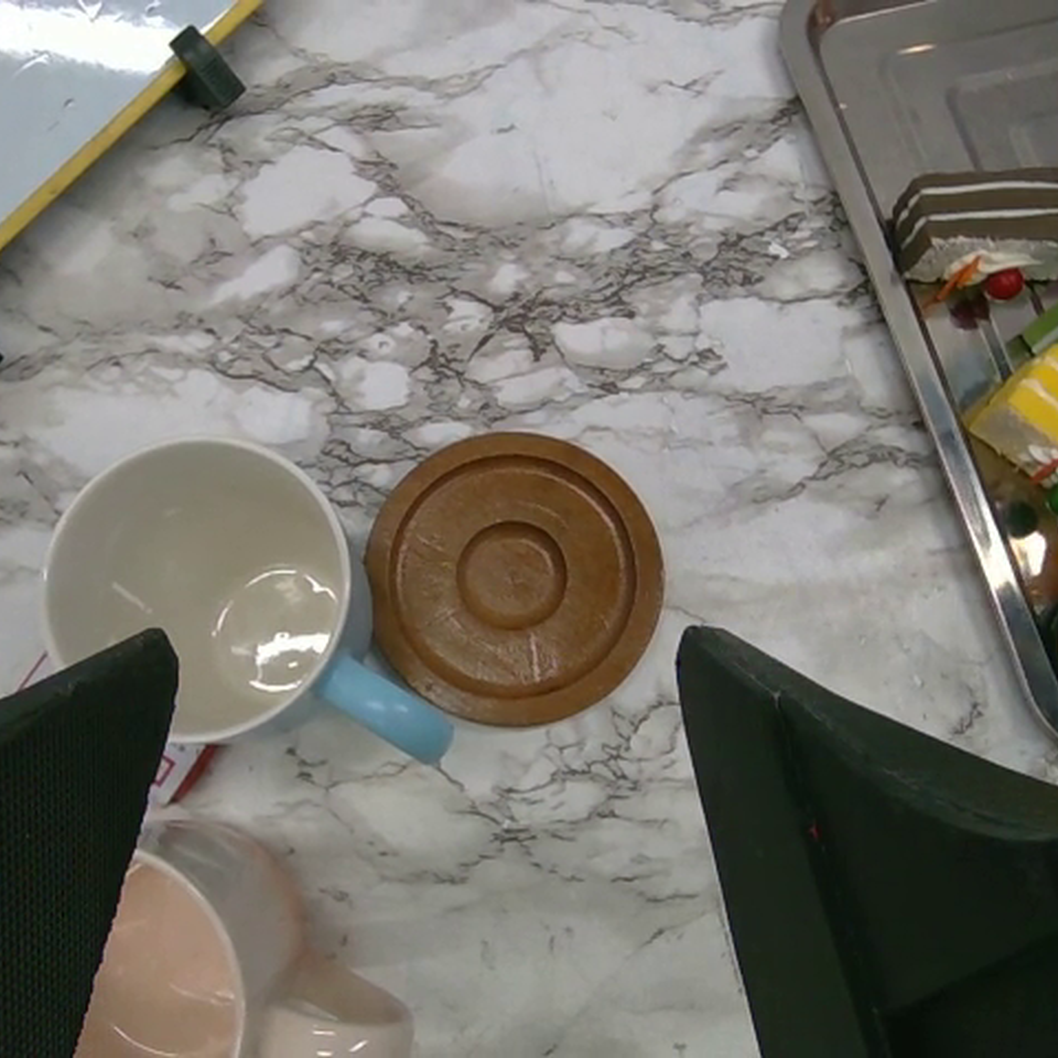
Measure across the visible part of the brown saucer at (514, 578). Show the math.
True size ≈ 10.8 cm
Edges: (498, 432), (533, 723)
Size in the image = sqrt((533 - 498)^2 + (723 - 432)^2) = 293 px
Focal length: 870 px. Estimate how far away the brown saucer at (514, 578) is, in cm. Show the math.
Distance = focal length * true size / size in the image = 870 * 10.8 / 293 = 32.1 cm
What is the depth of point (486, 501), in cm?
32.4
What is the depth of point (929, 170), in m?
0.36
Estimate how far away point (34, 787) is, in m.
0.10
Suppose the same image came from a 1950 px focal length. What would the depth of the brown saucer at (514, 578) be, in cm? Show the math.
Distance = focal length * true size / size in the image = 1950 * 10.8 / 293 = 71.9 cm
